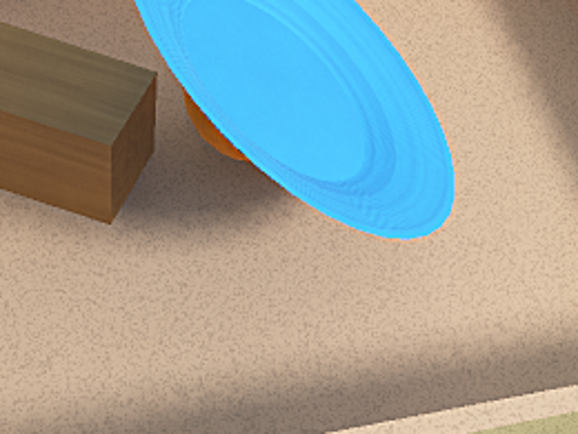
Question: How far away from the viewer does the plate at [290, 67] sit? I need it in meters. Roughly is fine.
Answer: about 0.42 metres

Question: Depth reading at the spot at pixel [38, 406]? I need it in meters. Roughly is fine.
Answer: about 0.41 metres

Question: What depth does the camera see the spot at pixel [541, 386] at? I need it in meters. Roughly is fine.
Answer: about 0.44 metres

